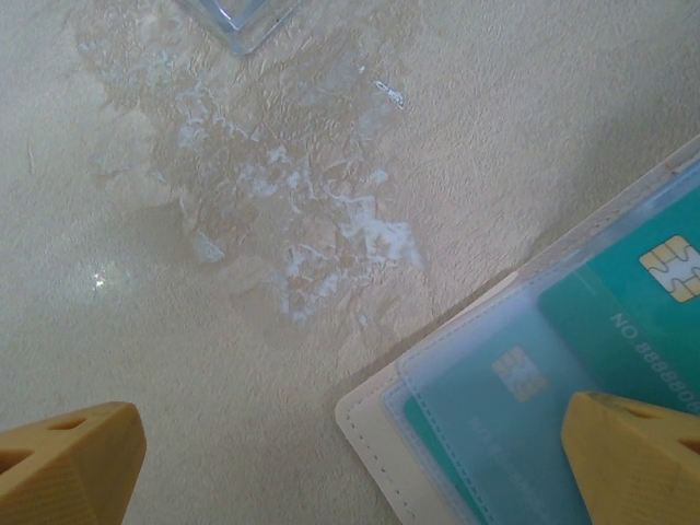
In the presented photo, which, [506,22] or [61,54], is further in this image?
[61,54]

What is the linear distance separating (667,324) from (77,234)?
167mm

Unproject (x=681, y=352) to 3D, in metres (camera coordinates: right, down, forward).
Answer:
(0.071, 0.020, 0.089)

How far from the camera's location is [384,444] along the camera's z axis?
0.352ft

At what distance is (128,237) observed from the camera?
0.135m

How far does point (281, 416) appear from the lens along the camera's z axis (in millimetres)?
114

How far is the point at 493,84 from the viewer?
0.118 m

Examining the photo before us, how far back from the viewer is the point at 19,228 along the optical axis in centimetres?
14.5

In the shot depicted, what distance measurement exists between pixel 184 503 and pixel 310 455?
0.039 m

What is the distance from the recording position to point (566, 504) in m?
0.094

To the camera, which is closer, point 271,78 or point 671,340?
point 671,340

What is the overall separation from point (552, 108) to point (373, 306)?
71 mm

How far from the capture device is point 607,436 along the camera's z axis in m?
0.079

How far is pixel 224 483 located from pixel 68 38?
163 millimetres

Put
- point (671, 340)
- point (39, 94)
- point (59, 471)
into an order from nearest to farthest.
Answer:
point (59, 471) → point (671, 340) → point (39, 94)

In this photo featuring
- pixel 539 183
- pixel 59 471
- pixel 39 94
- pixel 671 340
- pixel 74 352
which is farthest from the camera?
pixel 39 94

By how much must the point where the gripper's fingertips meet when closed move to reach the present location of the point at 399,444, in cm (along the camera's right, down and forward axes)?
(1.3, 1.2, 1.3)

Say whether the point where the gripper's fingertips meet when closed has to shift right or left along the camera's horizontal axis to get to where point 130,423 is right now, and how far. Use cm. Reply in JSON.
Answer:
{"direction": "left", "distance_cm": 4.7}

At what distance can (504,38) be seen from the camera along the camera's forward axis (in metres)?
0.120

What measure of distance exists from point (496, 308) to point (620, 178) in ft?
0.149

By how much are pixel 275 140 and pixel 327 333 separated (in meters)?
0.060

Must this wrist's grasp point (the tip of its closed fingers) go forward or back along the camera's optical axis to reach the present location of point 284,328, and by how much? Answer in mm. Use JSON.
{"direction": "forward", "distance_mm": 25}

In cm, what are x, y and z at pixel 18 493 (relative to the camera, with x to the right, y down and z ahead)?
(-4.8, 3.4, 6.1)

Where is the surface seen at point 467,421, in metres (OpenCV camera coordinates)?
(0.029, 0.039, 0.102)

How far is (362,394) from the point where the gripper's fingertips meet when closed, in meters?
0.017

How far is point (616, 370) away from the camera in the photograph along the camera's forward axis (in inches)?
3.67
